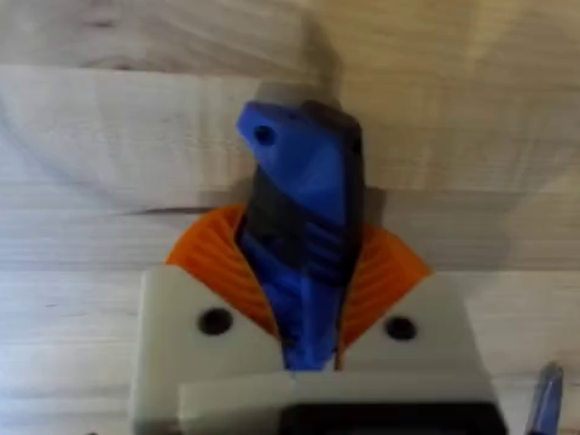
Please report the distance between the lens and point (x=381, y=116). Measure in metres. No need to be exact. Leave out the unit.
0.18
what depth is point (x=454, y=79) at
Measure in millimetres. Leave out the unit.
175
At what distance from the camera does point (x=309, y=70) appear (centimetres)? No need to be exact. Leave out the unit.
17
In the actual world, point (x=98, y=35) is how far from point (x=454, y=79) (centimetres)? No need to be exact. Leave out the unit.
14
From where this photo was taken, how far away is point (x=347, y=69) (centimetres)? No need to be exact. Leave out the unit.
17
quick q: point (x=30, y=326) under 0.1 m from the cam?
no
